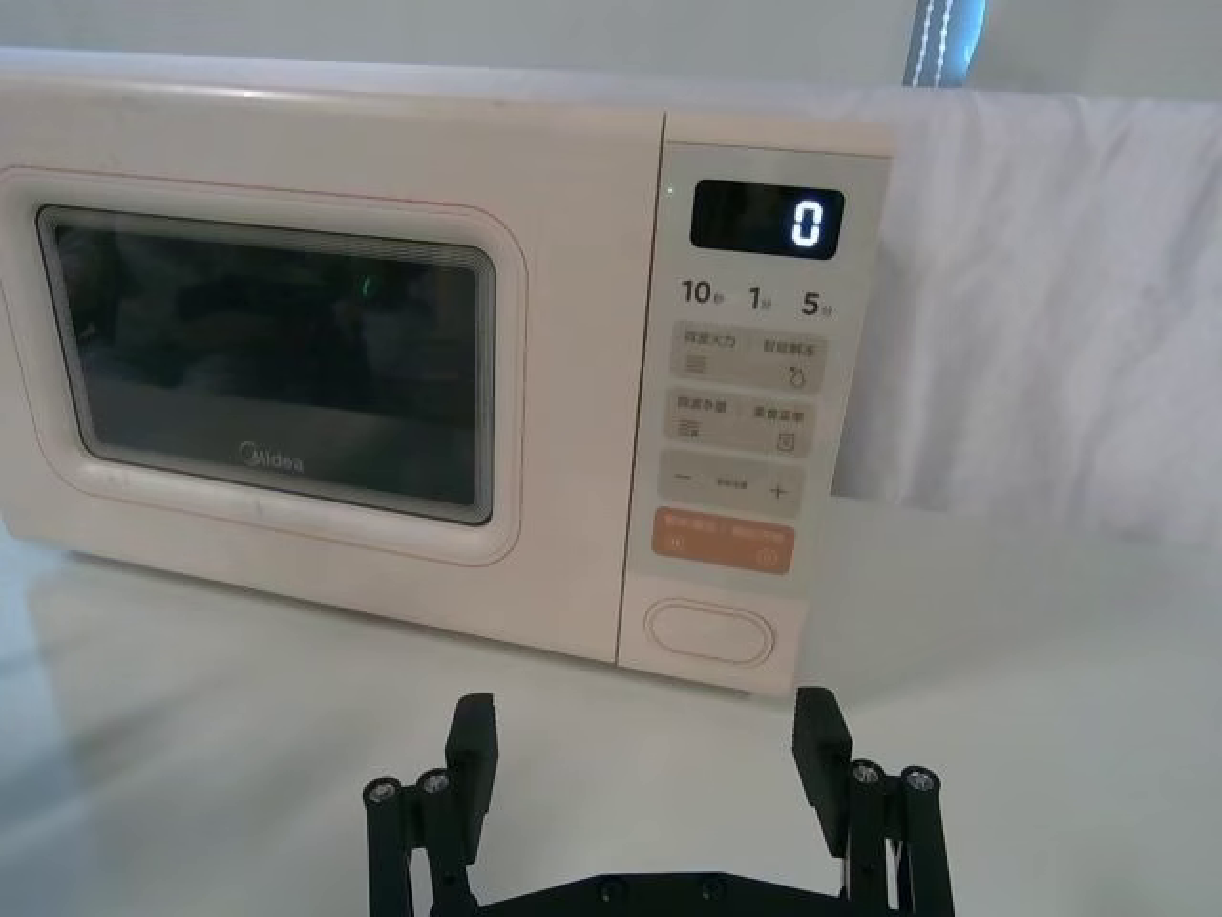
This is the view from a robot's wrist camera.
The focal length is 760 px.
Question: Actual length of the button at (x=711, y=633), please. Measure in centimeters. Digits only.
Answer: 5.8

